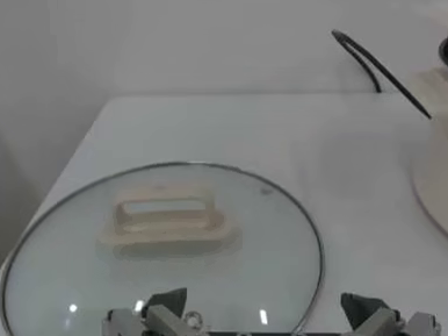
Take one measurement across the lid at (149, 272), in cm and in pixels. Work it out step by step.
True size ≈ 27.9 cm
Endpoints: (5, 325), (307, 215)
Size in pixels = √((307 - 5)² + (325 - 215)²) = 321 px
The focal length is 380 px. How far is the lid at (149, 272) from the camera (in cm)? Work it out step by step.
Depth = focal length · true size / size in pixels = 380 · 27.9 / 321 = 33.0 cm
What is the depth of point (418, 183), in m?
0.414
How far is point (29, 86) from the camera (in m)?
0.622
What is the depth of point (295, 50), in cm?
60.5
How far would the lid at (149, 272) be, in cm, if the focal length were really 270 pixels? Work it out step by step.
Depth = focal length · true size / size in pixels = 270 · 27.9 / 321 = 23.5 cm
